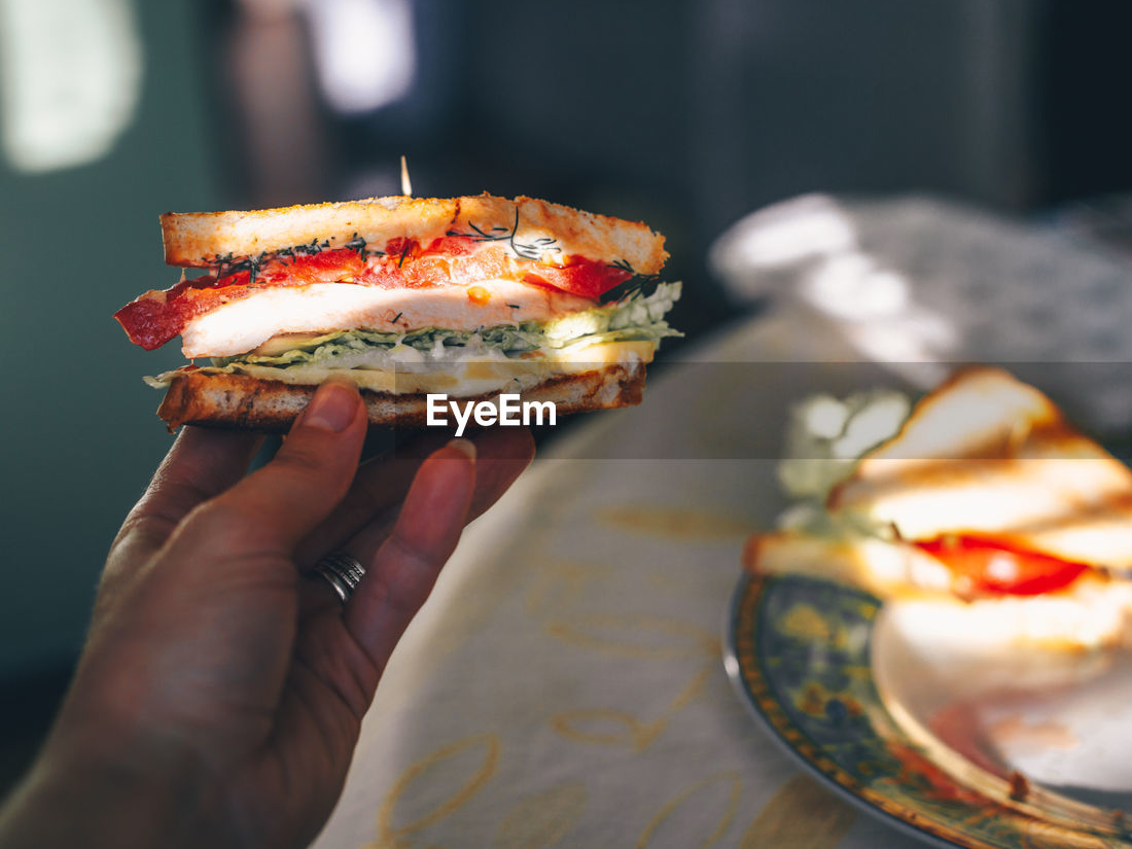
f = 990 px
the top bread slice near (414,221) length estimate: 12.3 cm.
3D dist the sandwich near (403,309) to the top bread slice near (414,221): 2.2 cm.
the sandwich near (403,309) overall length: 14.1 cm.
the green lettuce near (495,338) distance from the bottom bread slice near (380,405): 3.3 cm.
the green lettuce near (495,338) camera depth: 25.0 cm.
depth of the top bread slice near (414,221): 24.3 cm.
